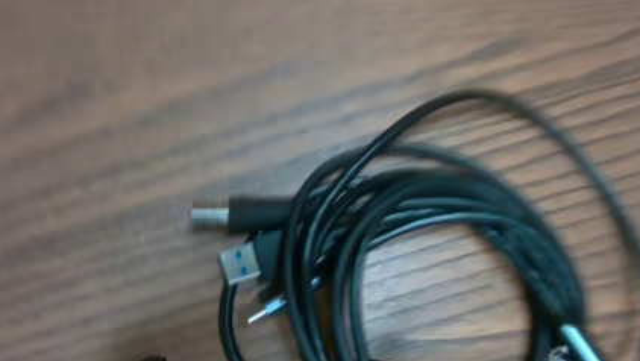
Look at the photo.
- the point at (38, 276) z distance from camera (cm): 18.3
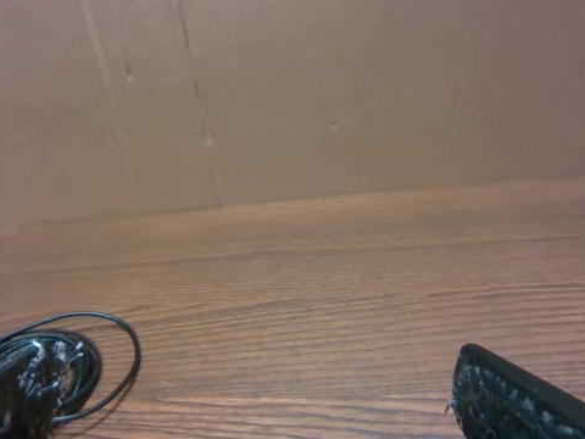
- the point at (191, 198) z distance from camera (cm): 64.9
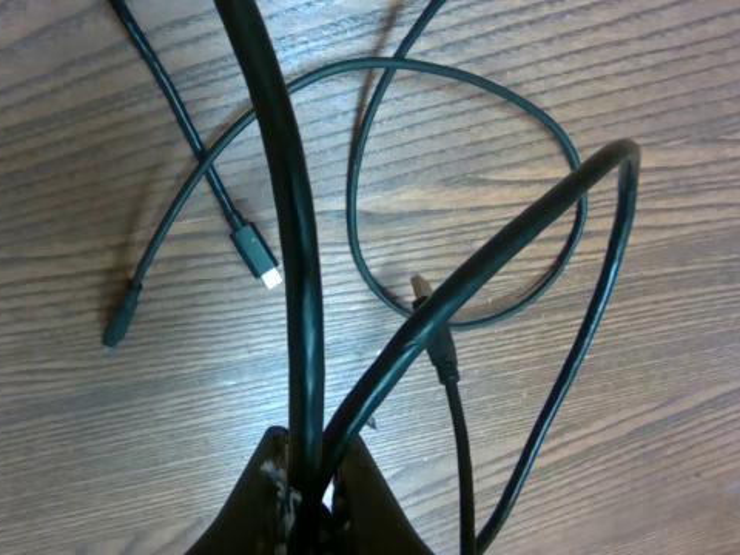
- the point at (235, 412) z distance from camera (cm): 24.9
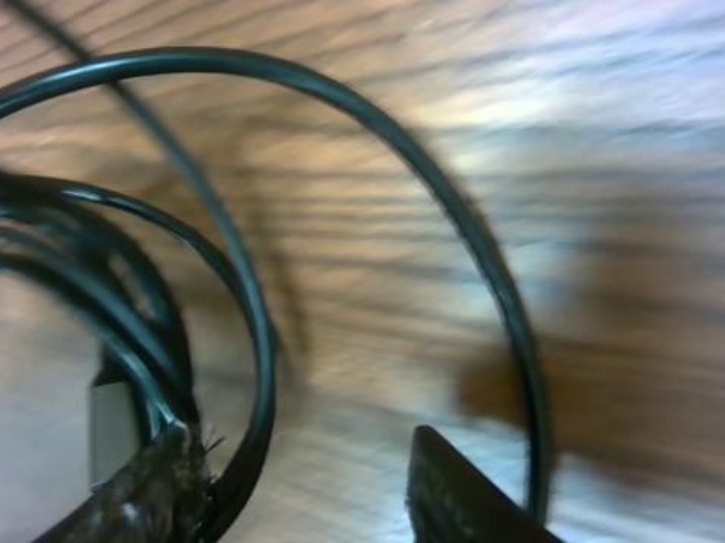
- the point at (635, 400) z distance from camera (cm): 10.0
